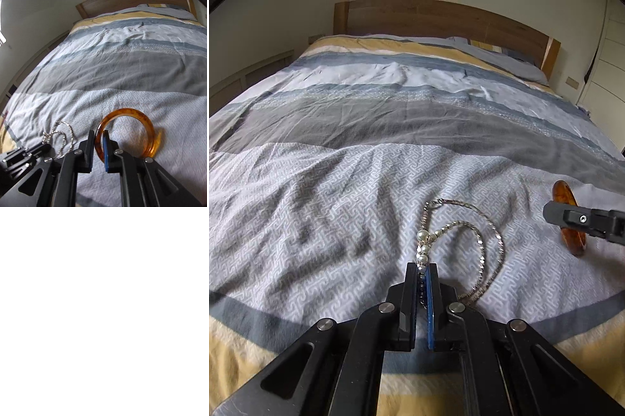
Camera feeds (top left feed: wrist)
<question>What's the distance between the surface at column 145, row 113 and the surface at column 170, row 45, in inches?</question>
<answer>10.6 inches.</answer>
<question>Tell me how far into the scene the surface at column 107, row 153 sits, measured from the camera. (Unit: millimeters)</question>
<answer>76 millimeters.</answer>
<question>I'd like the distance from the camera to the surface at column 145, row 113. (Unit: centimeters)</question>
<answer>13.3 centimeters.</answer>
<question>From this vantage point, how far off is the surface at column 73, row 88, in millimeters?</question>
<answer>225 millimeters.</answer>
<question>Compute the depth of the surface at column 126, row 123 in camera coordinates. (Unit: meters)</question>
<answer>0.134 meters.</answer>
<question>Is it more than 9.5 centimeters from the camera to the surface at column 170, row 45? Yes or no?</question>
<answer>Yes.</answer>
